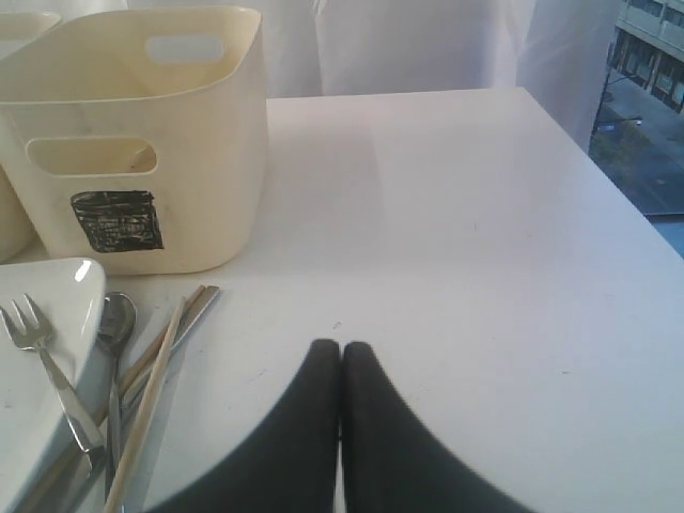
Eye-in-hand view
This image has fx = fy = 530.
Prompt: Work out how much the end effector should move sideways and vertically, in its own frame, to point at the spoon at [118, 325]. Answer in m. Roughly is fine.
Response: Left by 0.14 meters; down by 0.10 meters.

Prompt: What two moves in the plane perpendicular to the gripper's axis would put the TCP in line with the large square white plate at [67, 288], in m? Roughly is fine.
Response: Left by 0.18 meters; down by 0.08 meters.

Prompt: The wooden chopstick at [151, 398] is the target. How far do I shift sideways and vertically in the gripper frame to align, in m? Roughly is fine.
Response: Left by 0.10 meters; down by 0.12 meters.

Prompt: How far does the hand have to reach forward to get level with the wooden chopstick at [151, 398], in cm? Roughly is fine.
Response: 14 centimeters.

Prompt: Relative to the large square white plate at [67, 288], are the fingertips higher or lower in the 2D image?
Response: Lower.

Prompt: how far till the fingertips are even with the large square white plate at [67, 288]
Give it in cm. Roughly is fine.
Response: 22 centimeters.

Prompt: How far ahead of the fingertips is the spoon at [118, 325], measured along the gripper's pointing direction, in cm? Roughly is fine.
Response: 20 centimeters.

